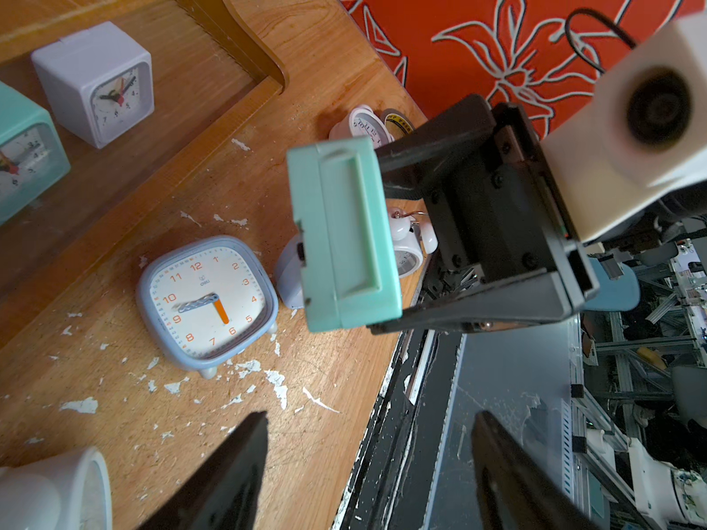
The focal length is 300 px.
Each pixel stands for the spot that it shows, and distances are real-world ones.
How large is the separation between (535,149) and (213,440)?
0.298m

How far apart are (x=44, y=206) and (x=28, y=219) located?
0.042 feet

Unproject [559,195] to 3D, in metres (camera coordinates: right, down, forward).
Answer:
(0.102, -0.032, 0.142)

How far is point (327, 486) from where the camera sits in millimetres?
294

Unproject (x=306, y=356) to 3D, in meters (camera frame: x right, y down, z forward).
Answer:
(-0.048, 0.089, 0.316)

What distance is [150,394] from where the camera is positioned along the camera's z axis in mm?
235

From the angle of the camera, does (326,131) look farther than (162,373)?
Yes

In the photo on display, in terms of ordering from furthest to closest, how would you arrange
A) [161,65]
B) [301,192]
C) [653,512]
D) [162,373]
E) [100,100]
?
[653,512] → [161,65] → [162,373] → [100,100] → [301,192]

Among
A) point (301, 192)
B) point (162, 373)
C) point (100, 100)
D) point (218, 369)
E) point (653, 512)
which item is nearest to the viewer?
point (301, 192)

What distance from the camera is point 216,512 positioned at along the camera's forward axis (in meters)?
0.070

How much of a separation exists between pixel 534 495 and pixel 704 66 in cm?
11.1

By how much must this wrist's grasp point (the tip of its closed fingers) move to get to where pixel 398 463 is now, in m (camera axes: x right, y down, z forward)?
(0.048, 0.167, 0.252)

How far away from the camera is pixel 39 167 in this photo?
19.8 cm

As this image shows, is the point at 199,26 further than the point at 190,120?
Yes

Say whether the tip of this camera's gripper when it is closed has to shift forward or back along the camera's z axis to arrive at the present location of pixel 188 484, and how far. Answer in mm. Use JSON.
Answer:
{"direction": "back", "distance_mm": 28}

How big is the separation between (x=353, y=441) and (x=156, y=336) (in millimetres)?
216

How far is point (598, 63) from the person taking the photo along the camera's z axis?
49.6 cm

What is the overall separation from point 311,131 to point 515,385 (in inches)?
20.99

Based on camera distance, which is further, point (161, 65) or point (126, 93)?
point (161, 65)

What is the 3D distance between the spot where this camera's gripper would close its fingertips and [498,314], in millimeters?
69

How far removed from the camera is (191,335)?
0.238 meters

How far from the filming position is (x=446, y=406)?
1.371 feet

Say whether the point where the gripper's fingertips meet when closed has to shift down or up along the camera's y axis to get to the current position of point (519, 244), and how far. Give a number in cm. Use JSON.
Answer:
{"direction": "up", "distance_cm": 5.7}

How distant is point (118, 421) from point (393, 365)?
272 mm

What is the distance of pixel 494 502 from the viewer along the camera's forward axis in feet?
0.224

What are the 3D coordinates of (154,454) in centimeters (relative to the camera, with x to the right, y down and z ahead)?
(-14.5, 13.0, 22.8)

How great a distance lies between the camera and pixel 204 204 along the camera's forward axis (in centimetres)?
29.5
